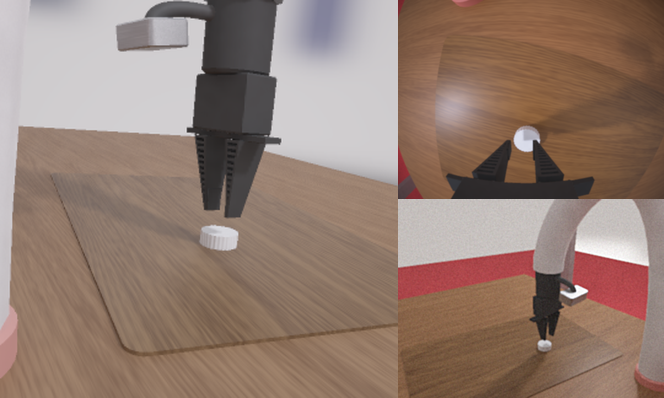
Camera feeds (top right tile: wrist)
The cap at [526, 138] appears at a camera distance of 18.3 cm.
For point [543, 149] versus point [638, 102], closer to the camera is point [543, 149].
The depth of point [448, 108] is 19.4 cm.
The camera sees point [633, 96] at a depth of 18.1 cm.
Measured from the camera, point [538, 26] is 17.1 cm away.
